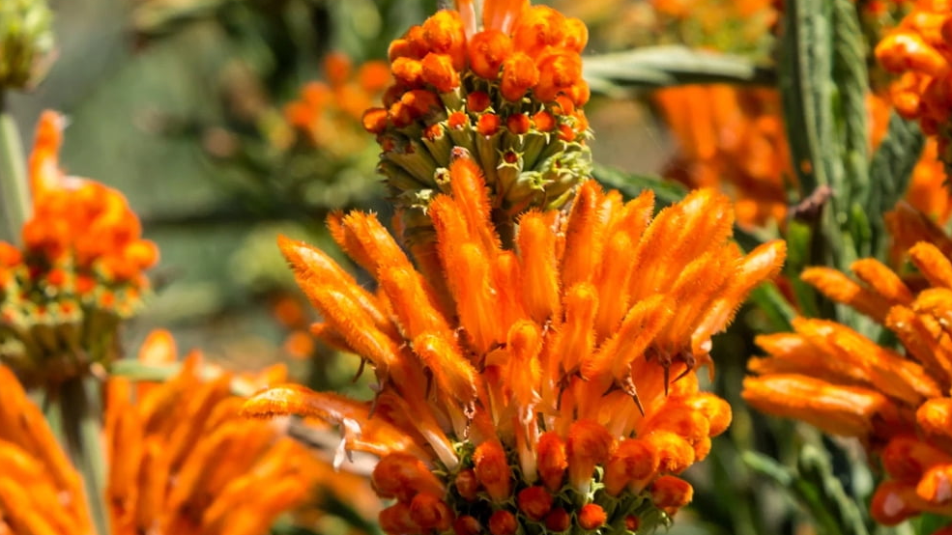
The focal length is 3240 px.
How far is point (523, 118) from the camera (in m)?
0.582
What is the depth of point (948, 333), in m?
0.632
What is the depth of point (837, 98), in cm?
75.6
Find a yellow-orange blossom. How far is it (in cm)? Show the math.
Position in the image: (532, 379)
Opposite edges: (377, 475), (777, 243)
Span in pixels = √((777 − 377)² + (475 − 243)²) = 462 px
Physical span ≈ 8.1 cm
Distance from the camera = focal length × physical span / span in pixels = 3240 × 8.1 / 462 = 56.8 cm
